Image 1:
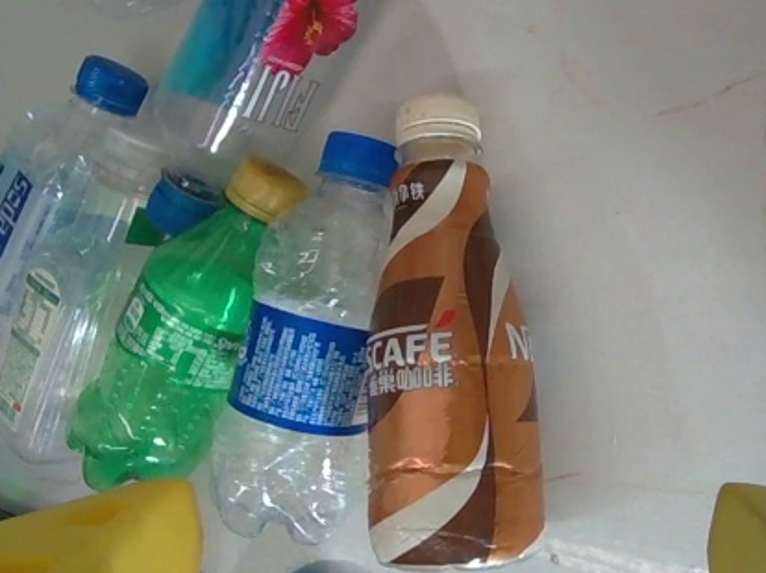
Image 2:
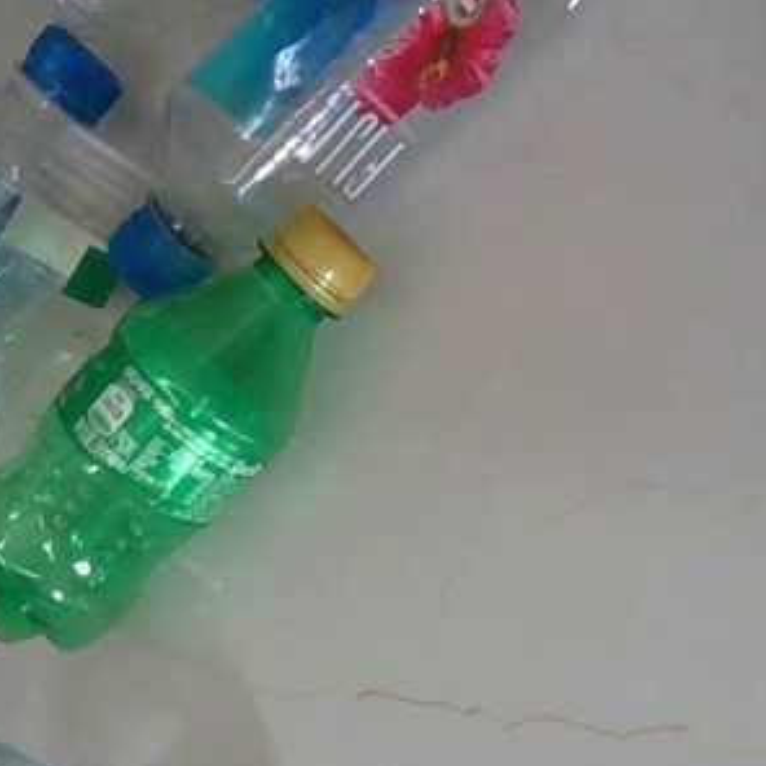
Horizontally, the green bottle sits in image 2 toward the left.
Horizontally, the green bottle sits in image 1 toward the left.
